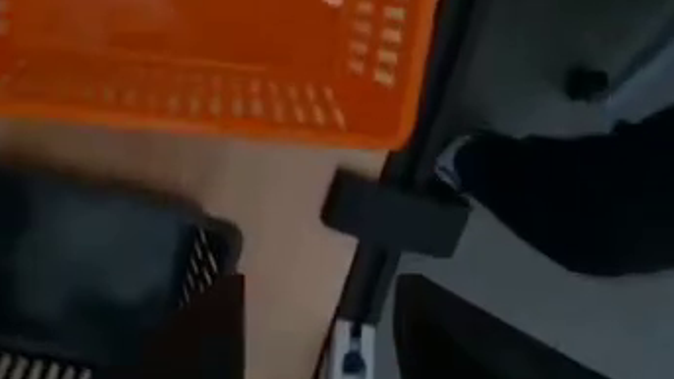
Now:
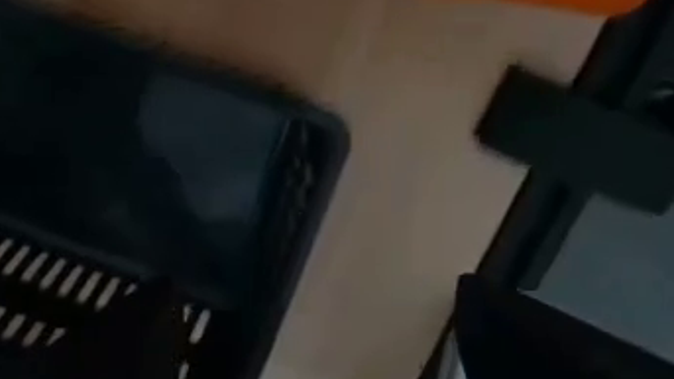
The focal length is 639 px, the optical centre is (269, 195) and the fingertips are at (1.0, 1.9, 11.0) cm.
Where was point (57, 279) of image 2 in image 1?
[8, 371]
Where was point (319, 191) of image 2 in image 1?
[222, 274]
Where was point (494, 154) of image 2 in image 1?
[334, 232]
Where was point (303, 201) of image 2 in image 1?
[210, 281]
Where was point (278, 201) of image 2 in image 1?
[187, 282]
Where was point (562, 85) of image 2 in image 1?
[373, 179]
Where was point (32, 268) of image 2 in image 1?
out of view
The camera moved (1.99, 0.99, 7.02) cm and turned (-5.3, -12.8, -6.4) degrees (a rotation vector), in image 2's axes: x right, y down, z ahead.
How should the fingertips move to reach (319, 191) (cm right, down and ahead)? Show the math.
Same point in image 1: (222, 274)
Lens distortion: small
Corrected for the turn = (222, 274) rotated by (5.3, 12.8, 6.4) degrees = (360, 217)
Disparity in x = 360 − 319 = 41 px
Pixels from centre = 360 − 269 = 91 px
Depth = (focal length × move right − pixels from centre × move ahead) / disparity = (639 × 1.99 − 91 × 7.02) / 41 = (1271.61 − 638.82) / 41 = 632.79 / 41 = 15.4 cm
Right of the camera = (x − centre x) × depth / focal length = (319 − 269) × 15.4 / 639 = 1.2 cm
Down from the camera = (y − centre y) × depth / focal length = (191 − 195) × 15.4 / 639 = -0.1 cm
Offset = (right, down, depth) − fingertips = (1.2, -0.1, 15.4) − (1.0, 1.9, 11.0) = (0.2, -2.0, 4.4) cm
Is that point where the fingertips would close? no
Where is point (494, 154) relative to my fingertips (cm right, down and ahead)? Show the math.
Same point in image 1: (334, 232)
Lens distortion: small
Corrected for the turn = (334, 232) rotated by (5.3, 12.8, 6.4) degrees = (482, 189)
Disparity in y = 189 − 154 = 35 px
Pixels from centre = 189 − 195 = -6 px
Depth = (focal length × move down − pixels from centre × move ahead) / disparity = (639 × 0.99 − (-6) × 7.02) / 35 = (632.61 − (-42.12)) / 35 = 674.73 / 35 = 19.3 cm
Right of the camera = (x − centre x) × depth / focal length = (494 − 269) × 19.3 / 639 = 6.8 cm
Down from the camera = (y − centre y) × depth / focal length = (154 − 195) × 19.3 / 639 = -1.2 cm
Offset = (right, down, depth) − fingertips = (6.8, -1.2, 19.3) − (1.0, 1.9, 11.0) = (5.8, -3.1, 8.3) cm
Is that point where the fingertips would close? no
